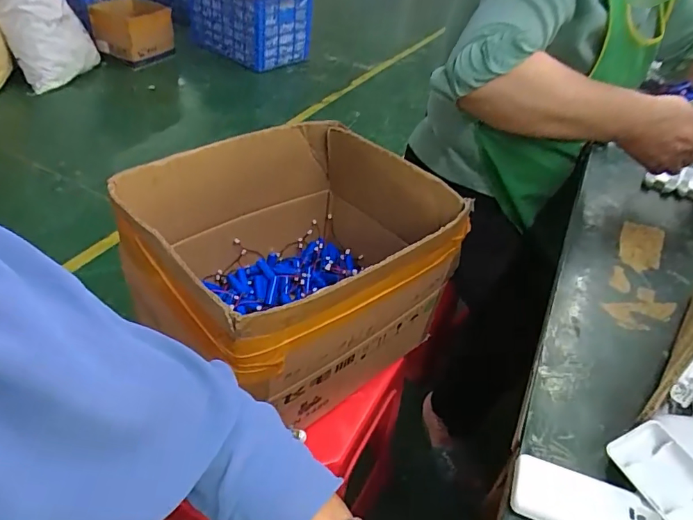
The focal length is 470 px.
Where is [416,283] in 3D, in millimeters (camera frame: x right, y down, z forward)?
(87, 29, 589)

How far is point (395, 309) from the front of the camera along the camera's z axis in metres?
0.59

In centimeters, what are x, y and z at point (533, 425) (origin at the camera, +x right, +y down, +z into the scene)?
(15.3, 13.5, 39.0)

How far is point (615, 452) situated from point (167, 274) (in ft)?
1.43

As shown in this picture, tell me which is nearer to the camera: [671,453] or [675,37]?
[671,453]

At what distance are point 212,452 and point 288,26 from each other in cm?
259.2

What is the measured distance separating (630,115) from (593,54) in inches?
5.19

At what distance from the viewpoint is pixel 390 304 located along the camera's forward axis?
56.9 cm

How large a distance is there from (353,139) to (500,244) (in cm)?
35.7

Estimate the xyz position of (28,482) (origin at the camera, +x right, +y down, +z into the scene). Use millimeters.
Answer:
(-123, 86, 180)

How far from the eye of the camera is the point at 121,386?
22.1cm

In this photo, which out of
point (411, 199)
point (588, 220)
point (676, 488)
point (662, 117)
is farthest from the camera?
point (411, 199)

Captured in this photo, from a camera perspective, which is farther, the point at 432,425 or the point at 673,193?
the point at 432,425

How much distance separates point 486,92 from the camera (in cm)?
54.9

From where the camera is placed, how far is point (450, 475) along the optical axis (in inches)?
42.51

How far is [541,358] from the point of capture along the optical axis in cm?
43.9

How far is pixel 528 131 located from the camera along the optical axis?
59.2cm

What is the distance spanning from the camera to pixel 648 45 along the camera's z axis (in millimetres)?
677

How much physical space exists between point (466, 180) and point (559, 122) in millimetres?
295

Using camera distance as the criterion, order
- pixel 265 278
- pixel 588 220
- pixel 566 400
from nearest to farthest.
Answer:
pixel 566 400 < pixel 588 220 < pixel 265 278

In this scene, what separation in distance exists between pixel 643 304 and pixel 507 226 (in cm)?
36.6

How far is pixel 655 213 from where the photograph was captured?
651mm
